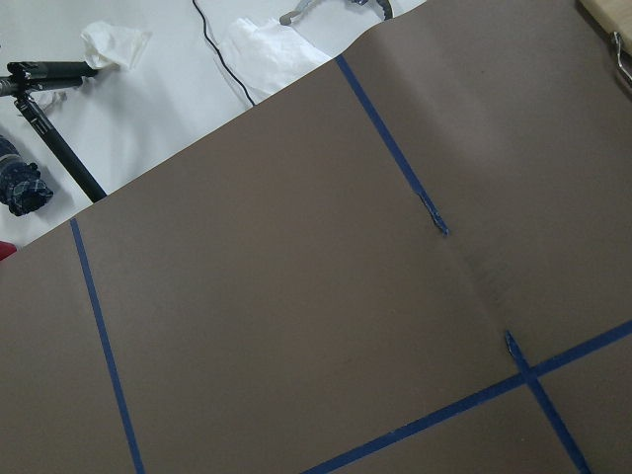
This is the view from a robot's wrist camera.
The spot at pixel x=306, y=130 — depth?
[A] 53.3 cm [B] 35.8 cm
A
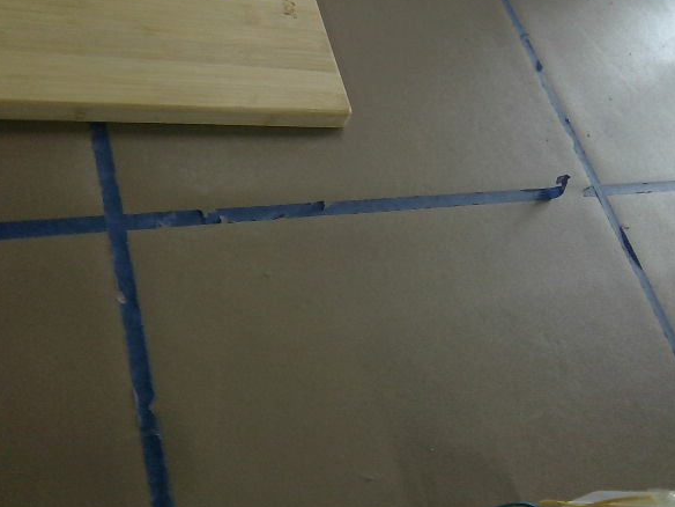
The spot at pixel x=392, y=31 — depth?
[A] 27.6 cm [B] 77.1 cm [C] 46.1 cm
C
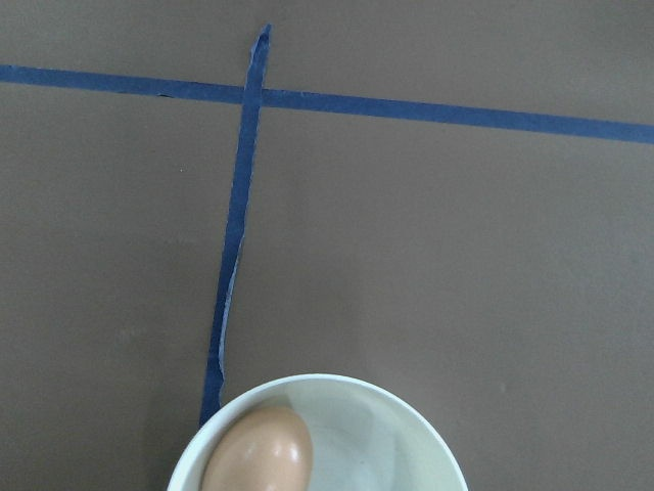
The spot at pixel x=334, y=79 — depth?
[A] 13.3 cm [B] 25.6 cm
B
